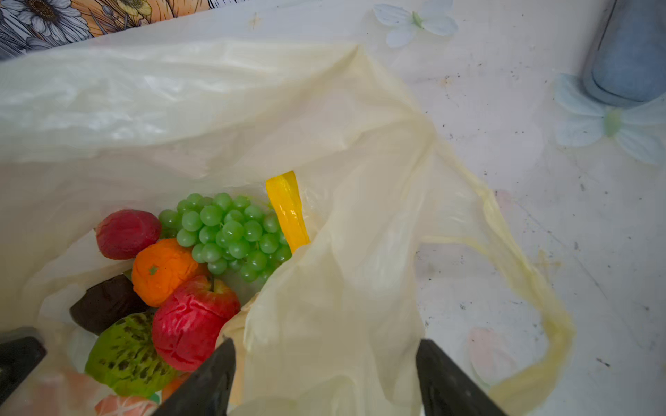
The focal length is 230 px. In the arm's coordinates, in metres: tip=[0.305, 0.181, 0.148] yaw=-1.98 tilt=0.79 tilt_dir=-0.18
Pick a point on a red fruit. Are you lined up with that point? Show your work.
Red fruit: at (130, 228)
Spot straight below the gripper: (356, 320)
Offset right in the picture ~ -0.225 m
Offset up in the picture ~ 0.086 m
Picture right, in the arm's axes = (cos(yaw), sin(yaw)) = (cos(-1.98), sin(-1.98)) = (-0.398, -0.917)
Picture up, in the arm's axes = (-sin(yaw), cos(yaw)) = (0.917, -0.398)
Move = offset right * picture right + offset up * picture up = -0.225 * (-0.398, -0.917) + 0.086 * (0.917, -0.398) = (0.168, 0.172) m
New position = tip + move = (0.305, 0.181) + (0.168, 0.172) = (0.473, 0.353) m
Distance to move = sqrt(0.168**2 + 0.172**2) = 0.240 m
Lined up (within 0.02 m)? 0.240 >= 0.02, so no
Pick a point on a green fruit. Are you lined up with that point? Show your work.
Green fruit: at (126, 364)
Spot straight below the gripper: (356, 320)
Offset right in the picture ~ -0.183 m
Offset up in the picture ~ -0.028 m
Picture right, in the arm's axes = (cos(yaw), sin(yaw)) = (cos(-1.98), sin(-1.98)) = (-0.398, -0.917)
Picture up, in the arm's axes = (-sin(yaw), cos(yaw)) = (0.917, -0.398)
Move = offset right * picture right + offset up * picture up = -0.183 * (-0.398, -0.917) + (-0.028) * (0.917, -0.398) = (0.047, 0.179) m
New position = tip + move = (0.305, 0.181) + (0.047, 0.179) = (0.352, 0.360) m
Distance to move = sqrt(0.047**2 + 0.179**2) = 0.185 m
Lined up (within 0.02 m)? 0.185 >= 0.02, so no
